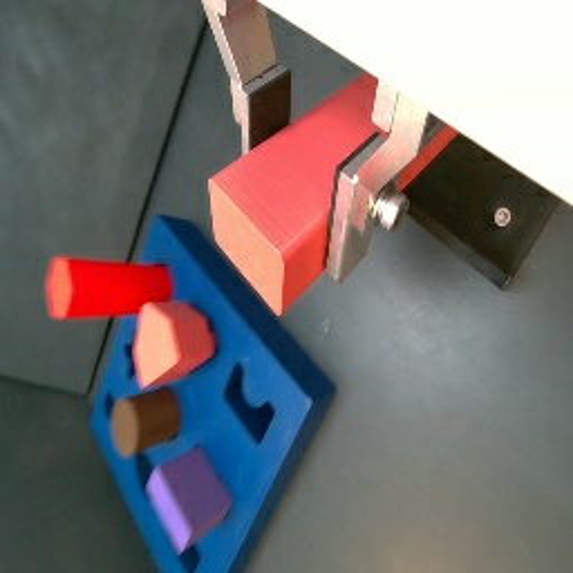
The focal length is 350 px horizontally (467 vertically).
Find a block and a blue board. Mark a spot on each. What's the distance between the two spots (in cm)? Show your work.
Block: at (173, 339), depth ≈ 28.5 cm
Blue board: at (271, 383), depth ≈ 29.3 cm
Difference across the image ≈ 8.5 cm
Depth difference = 29.3 - 28.5 = 0.8 cm
Total distance = sqrt(difference across the image^2 + depth difference^2) = sqrt(8.5^2 + 0.8^2) = 8.5 cm
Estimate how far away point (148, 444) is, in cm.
32.4
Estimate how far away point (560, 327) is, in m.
0.23
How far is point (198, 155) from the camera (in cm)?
41.0
